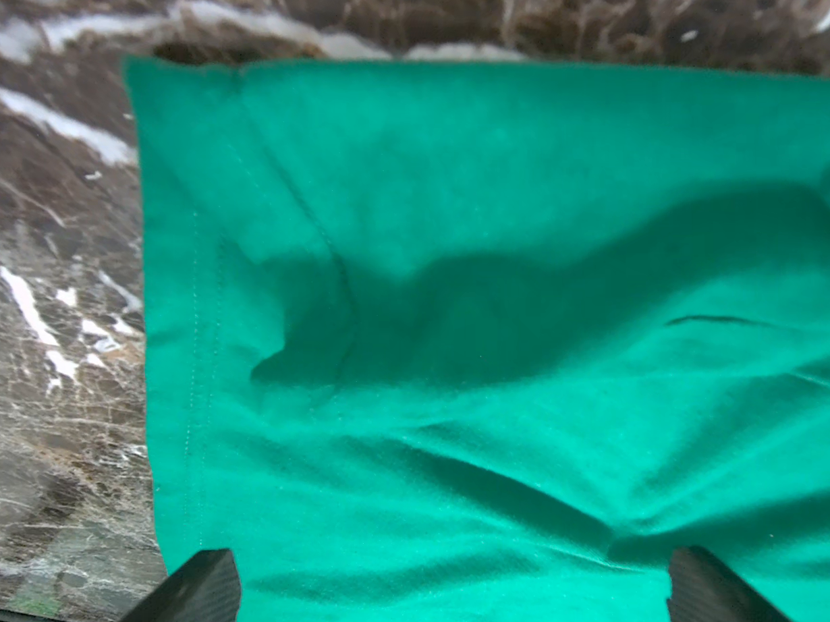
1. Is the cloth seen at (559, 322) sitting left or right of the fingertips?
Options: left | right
right
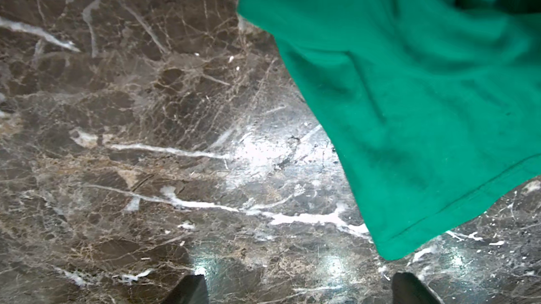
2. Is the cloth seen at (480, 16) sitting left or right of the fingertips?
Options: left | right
right
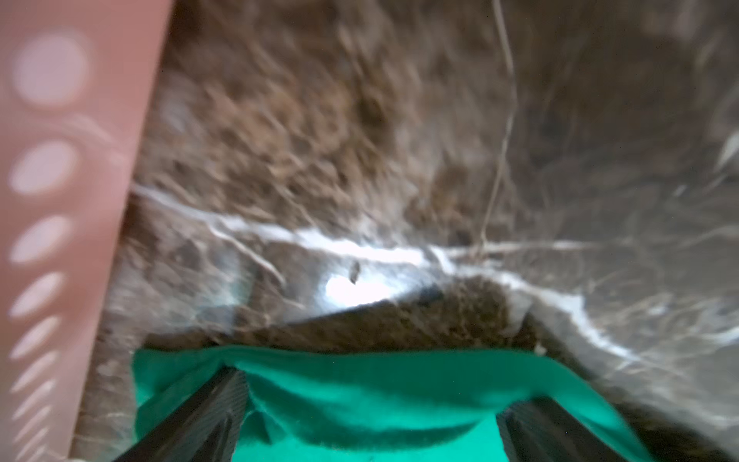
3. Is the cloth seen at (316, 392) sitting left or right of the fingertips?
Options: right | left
left
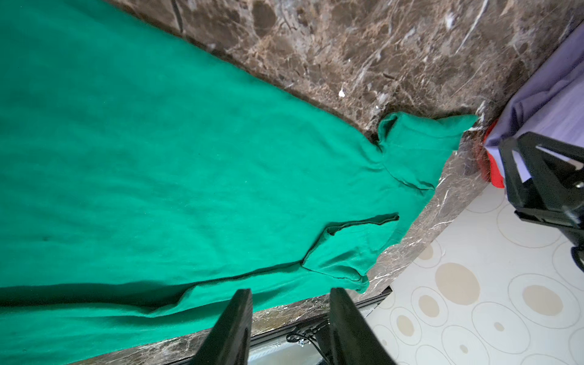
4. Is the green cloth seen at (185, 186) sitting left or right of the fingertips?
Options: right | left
left
